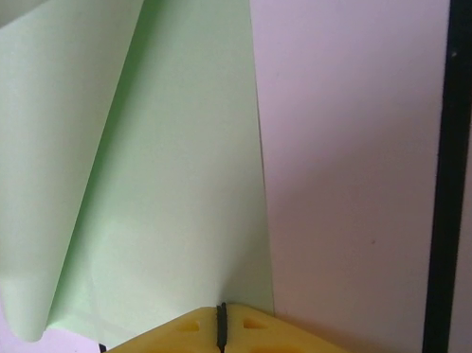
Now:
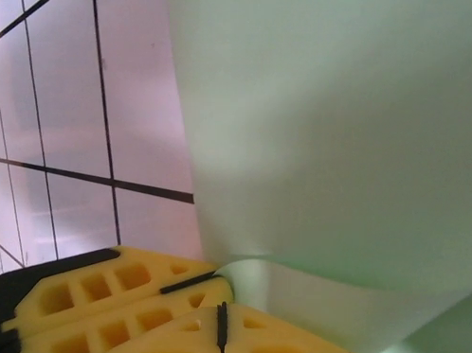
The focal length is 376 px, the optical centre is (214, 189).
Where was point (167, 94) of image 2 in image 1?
out of view
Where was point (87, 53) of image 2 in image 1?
out of view
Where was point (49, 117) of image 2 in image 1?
out of view
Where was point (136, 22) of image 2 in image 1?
out of view
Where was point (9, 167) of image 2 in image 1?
out of view
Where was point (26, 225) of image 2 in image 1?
out of view
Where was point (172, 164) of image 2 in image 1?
out of view
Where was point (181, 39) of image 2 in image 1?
out of view
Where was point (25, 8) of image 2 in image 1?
out of view
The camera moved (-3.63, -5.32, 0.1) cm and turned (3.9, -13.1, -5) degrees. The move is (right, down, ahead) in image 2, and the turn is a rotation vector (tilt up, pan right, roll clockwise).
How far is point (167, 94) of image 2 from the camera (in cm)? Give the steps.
In image 1: out of view, so can't triangulate
Depth by eye ≈ 14.0 cm
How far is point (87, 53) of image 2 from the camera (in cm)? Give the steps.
In image 1: out of view, so can't triangulate
Depth by eye ≈ 18.2 cm
